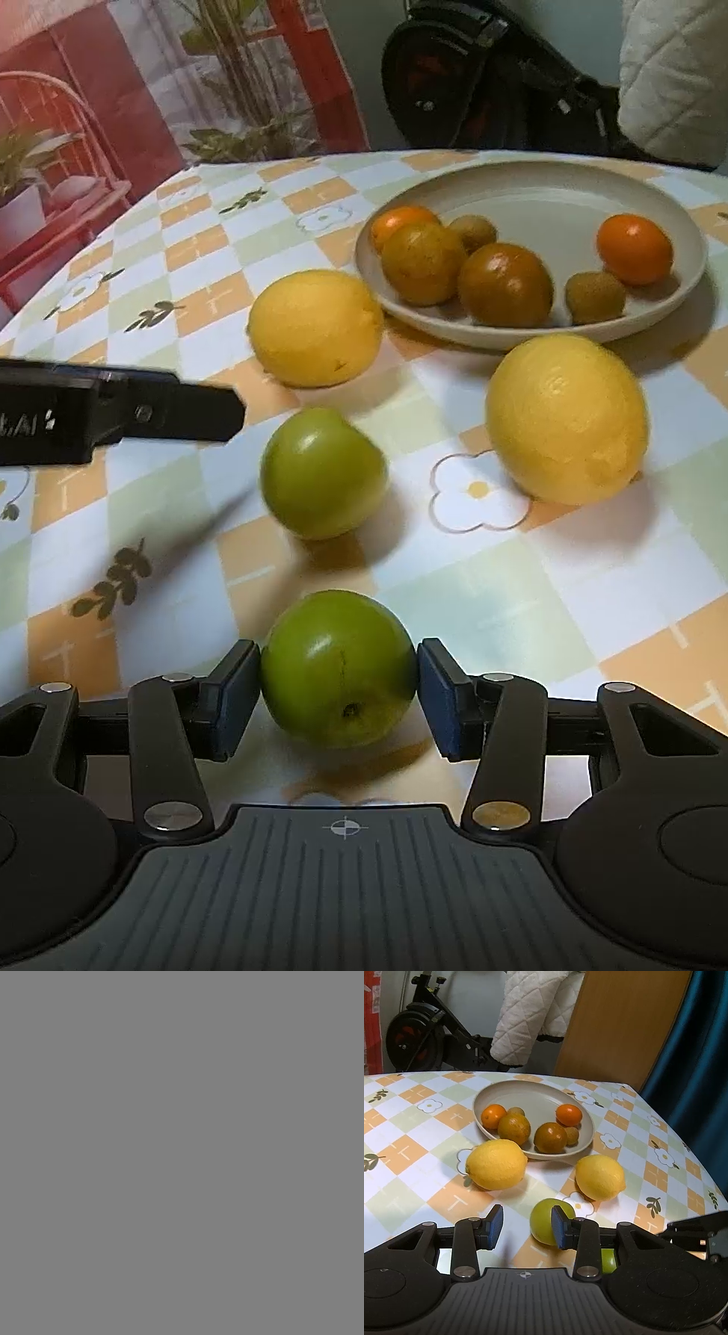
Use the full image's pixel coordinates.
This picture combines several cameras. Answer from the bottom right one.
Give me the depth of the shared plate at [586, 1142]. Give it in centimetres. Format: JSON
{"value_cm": 31.5}
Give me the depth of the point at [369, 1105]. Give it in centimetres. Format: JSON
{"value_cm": 26.6}
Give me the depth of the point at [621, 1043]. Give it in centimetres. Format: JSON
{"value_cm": 57.8}
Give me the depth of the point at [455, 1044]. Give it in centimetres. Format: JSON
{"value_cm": 95.4}
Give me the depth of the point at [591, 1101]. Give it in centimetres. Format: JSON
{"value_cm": 45.8}
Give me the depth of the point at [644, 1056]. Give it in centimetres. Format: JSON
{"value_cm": 58.9}
